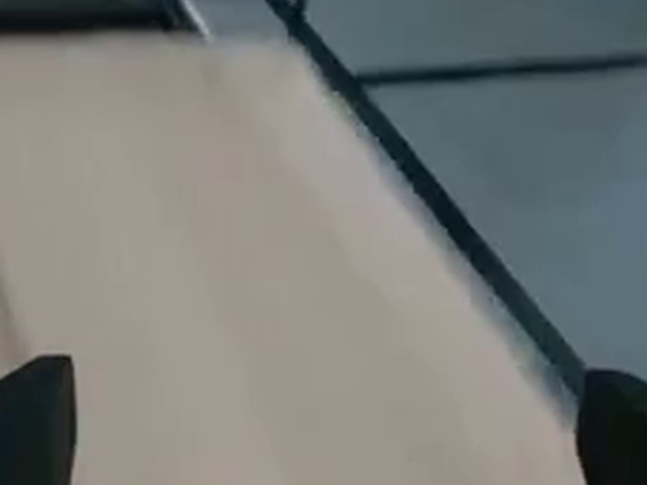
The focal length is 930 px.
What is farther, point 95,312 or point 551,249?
point 551,249

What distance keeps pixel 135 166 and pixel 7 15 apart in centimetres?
35.2

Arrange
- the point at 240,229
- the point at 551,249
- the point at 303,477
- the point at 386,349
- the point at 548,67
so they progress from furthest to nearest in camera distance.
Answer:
the point at 548,67
the point at 551,249
the point at 240,229
the point at 386,349
the point at 303,477

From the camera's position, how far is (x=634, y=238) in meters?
2.132

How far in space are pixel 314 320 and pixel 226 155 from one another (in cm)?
10.3

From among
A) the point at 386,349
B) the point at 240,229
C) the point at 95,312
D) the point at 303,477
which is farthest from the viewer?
the point at 240,229

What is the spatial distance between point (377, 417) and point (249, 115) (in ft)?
0.593

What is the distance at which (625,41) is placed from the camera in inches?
113.04

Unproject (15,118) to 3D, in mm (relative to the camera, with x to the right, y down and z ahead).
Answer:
(-140, -56, 408)

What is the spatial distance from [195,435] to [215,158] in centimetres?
15.4

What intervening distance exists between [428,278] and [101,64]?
0.194 m

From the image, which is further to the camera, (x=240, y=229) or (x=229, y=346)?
(x=240, y=229)

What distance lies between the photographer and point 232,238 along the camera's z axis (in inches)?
15.54

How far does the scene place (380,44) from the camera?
243.3 cm

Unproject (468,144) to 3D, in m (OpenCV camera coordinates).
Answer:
(0.338, -0.232, 2.227)

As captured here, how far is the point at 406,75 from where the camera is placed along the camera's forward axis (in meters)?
2.364

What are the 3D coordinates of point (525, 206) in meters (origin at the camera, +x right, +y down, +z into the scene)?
(0.445, -0.079, 2.106)

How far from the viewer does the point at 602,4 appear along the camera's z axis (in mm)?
3033

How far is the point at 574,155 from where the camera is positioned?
7.592 ft

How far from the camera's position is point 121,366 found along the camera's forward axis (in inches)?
12.95

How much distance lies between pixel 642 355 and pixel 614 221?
40.9 cm

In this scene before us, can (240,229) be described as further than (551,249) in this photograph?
No

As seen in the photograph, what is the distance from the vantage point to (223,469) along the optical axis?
312 mm
